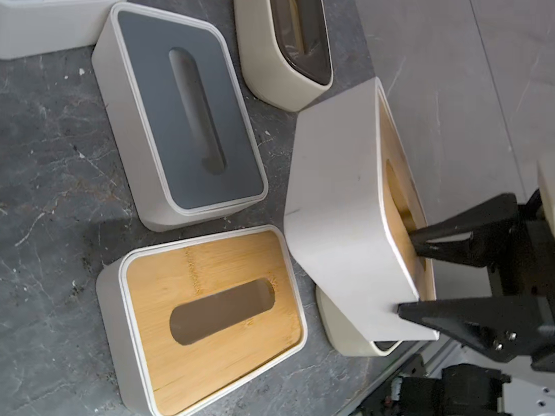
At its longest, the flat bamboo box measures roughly 7.2 inches.
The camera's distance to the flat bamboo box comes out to 11.1 inches.
